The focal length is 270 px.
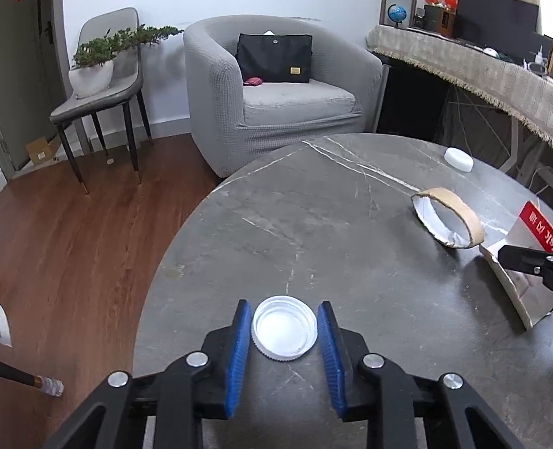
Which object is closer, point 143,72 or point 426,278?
point 426,278

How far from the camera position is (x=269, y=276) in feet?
0.504

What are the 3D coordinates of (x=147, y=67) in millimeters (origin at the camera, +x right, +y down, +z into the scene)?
(-702, -862, 1171)

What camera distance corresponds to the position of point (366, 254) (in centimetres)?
16.7

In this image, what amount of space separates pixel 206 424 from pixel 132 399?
0.170ft

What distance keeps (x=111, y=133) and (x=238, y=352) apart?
171.2cm

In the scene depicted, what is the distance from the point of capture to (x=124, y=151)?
1.371m

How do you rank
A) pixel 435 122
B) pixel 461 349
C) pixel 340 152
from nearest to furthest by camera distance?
pixel 461 349, pixel 340 152, pixel 435 122

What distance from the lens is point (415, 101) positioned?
131.2 cm

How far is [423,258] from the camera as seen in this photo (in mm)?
166

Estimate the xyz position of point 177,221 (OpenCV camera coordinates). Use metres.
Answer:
(-0.359, -0.013, 0.941)

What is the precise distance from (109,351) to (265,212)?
2.242 ft

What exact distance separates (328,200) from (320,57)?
1.130 m

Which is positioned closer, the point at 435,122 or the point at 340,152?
the point at 340,152

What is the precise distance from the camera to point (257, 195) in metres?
0.207

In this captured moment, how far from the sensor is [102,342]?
1.931 ft

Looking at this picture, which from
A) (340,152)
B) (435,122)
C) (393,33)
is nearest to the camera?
(340,152)

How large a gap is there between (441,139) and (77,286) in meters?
2.012

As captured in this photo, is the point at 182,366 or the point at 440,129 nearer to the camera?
the point at 182,366

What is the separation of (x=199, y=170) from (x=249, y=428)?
3.911ft

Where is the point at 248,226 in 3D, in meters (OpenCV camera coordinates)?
(-0.019, 0.002, 0.182)

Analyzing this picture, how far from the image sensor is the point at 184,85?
1302mm

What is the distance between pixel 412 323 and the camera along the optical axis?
5.15 inches
